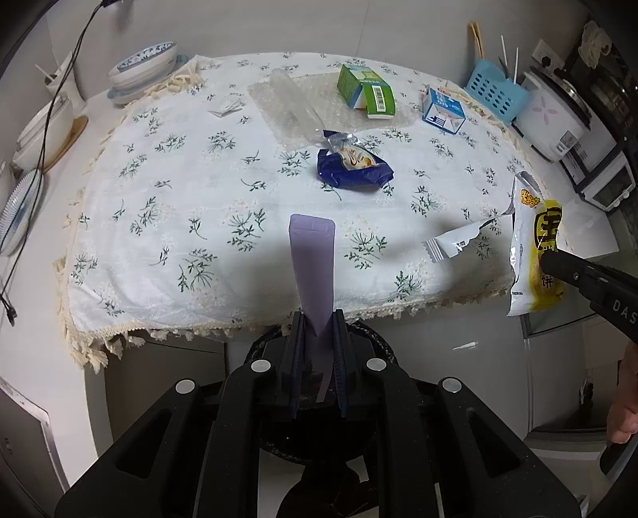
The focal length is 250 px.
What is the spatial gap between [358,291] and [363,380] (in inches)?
5.69

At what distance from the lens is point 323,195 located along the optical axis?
0.248m

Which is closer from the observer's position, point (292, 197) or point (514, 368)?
point (292, 197)

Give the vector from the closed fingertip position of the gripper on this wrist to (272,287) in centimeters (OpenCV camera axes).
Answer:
(-3.8, -1.4, 7.5)

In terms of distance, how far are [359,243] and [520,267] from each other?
0.481ft

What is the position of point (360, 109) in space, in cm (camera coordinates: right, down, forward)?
(6.6, -23.4, 31.9)

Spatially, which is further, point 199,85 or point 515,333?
point 515,333

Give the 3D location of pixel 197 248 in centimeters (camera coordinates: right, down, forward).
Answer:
(-11.0, -1.3, 20.9)

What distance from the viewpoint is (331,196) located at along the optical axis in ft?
0.816

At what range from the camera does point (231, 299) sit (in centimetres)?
19.9

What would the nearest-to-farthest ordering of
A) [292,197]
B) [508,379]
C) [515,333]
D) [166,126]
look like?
[292,197]
[166,126]
[508,379]
[515,333]

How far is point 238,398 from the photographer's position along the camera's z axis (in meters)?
0.061

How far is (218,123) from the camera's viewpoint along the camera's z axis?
280mm

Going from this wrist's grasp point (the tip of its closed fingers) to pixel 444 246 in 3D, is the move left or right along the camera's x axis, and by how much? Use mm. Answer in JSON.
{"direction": "right", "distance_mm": 76}

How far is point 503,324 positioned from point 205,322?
5.180 ft

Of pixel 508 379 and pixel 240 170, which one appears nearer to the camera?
pixel 240 170

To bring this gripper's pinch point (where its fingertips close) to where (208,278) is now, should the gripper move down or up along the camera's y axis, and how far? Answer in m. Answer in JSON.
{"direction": "up", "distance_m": 0.021}

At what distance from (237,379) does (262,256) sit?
153mm

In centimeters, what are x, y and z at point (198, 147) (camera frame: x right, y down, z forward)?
(-14.9, -14.5, 25.9)

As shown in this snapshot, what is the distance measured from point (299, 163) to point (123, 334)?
27.6 cm

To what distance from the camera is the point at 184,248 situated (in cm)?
20.5

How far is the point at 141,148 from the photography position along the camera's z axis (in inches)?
10.00

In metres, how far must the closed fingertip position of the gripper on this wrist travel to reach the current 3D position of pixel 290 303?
0.085

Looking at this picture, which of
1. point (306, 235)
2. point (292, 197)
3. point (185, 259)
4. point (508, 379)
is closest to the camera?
point (306, 235)

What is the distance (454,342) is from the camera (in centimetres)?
107.6

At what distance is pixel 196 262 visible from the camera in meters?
0.200

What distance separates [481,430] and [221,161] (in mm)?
307
